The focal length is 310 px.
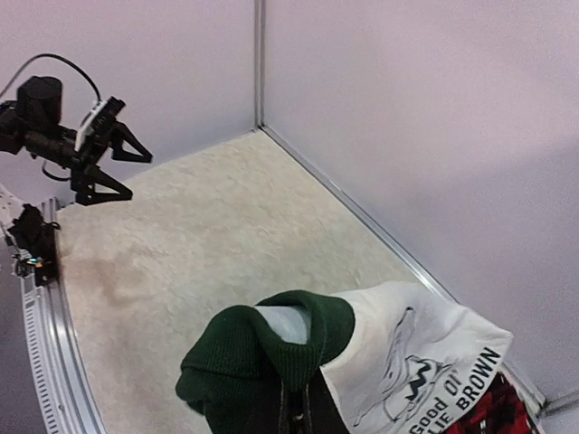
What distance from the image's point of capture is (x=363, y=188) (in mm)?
752

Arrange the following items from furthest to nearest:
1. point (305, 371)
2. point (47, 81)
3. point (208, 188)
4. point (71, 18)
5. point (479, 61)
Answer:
1. point (208, 188)
2. point (71, 18)
3. point (479, 61)
4. point (47, 81)
5. point (305, 371)

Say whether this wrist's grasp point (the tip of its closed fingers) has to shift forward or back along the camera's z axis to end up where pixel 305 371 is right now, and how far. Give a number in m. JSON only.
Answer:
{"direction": "back", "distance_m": 0.021}

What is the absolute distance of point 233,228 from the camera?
71.5cm

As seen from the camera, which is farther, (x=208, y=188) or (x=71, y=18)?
(x=208, y=188)

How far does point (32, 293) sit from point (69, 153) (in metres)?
0.44

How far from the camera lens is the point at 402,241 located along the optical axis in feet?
2.31

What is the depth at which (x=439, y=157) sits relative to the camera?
0.53 m

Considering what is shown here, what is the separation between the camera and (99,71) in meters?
0.62

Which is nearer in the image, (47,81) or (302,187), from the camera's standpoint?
(47,81)

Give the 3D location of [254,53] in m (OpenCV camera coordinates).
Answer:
(-0.113, -0.505, 0.867)

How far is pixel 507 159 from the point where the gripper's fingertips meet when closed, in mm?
491

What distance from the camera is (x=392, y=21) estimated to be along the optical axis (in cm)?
47.3

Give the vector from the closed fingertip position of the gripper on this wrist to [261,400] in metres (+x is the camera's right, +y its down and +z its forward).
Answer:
(-0.009, -0.006, -0.025)

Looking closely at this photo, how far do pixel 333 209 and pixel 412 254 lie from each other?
0.23 meters

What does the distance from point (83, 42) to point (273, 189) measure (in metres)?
0.63

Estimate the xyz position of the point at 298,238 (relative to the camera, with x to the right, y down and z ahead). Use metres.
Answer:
(0.018, 0.051, 0.706)

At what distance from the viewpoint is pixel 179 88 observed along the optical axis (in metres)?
0.80

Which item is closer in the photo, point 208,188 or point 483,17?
point 483,17

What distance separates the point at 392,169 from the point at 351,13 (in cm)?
35.0

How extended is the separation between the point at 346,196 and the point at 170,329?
535mm

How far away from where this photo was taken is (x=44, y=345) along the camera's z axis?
462 mm

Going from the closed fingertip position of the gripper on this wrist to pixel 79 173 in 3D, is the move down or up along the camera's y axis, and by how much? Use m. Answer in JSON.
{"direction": "up", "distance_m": 0.112}

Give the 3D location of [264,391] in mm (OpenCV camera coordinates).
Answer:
(-7, 46, 73)

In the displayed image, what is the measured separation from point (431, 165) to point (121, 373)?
0.71m

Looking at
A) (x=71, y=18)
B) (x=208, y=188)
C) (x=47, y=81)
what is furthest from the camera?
(x=208, y=188)

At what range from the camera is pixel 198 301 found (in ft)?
1.91
